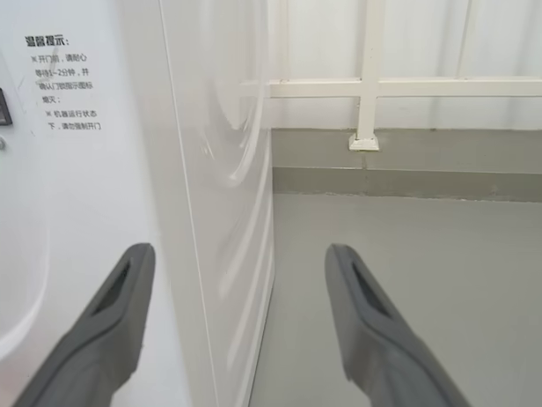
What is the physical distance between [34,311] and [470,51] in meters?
1.169

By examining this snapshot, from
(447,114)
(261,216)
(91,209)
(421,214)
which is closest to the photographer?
(91,209)

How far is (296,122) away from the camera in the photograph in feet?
4.355

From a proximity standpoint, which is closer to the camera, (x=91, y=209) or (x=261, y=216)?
(x=91, y=209)

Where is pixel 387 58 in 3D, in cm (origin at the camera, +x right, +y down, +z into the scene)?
(30.8, -38.8, 121.0)

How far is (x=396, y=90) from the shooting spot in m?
1.177

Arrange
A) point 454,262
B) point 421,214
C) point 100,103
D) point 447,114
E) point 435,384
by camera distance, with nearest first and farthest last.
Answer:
point 435,384 < point 100,103 < point 454,262 < point 421,214 < point 447,114

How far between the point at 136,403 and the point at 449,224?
33.91 inches

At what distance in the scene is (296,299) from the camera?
2.621ft

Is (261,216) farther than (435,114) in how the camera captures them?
No

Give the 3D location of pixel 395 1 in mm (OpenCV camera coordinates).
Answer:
(311, -512, 1147)

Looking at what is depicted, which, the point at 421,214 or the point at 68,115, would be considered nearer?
the point at 68,115

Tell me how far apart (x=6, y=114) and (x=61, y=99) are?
0.055m

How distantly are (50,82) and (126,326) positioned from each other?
17.1cm

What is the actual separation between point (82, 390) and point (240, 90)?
410mm

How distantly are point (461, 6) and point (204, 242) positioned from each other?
108.1 centimetres

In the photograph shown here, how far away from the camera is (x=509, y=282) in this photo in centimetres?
84.2

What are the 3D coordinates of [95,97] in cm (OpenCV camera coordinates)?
(-8.7, -5.3, 20.7)

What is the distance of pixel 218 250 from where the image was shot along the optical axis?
1.254 ft

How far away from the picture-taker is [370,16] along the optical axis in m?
1.084

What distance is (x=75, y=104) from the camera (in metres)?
0.210

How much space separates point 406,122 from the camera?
131.0cm

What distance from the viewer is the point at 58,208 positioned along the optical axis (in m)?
0.243
